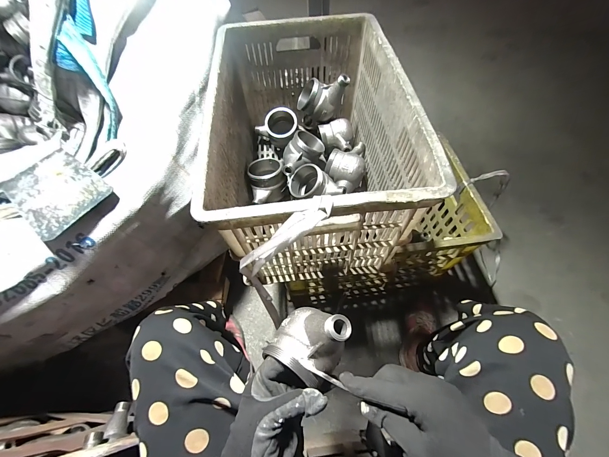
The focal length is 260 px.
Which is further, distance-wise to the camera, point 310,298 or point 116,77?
point 310,298

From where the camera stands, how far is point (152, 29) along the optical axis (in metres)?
0.52

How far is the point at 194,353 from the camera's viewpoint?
361 millimetres

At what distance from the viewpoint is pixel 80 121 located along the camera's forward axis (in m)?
0.56

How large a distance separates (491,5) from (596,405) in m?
1.96

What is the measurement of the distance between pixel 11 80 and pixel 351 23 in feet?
3.09

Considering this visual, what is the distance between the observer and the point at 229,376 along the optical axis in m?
0.38

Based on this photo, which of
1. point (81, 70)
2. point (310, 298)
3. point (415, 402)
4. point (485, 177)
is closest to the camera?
point (415, 402)

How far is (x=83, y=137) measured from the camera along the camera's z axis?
1.835 feet

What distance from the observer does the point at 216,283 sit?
76.5 cm

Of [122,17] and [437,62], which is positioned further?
[437,62]

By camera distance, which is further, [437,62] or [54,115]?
[437,62]

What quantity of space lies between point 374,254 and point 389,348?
0.42 meters

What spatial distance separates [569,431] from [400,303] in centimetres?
50.4

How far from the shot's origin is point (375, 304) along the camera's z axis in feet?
2.67

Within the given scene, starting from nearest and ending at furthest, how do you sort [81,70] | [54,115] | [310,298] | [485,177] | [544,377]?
[544,377] < [81,70] < [54,115] < [485,177] < [310,298]

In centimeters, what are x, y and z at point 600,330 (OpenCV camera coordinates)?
(90.1, 31.1, 78.6)

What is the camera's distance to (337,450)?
627mm

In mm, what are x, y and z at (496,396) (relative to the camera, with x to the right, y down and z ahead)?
(243, 213, 327)

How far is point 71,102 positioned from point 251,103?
377 mm

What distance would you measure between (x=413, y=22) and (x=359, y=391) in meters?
2.09

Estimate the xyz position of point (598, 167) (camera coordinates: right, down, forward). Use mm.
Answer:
(1186, -247, 1045)

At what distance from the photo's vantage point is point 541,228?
93.6 cm
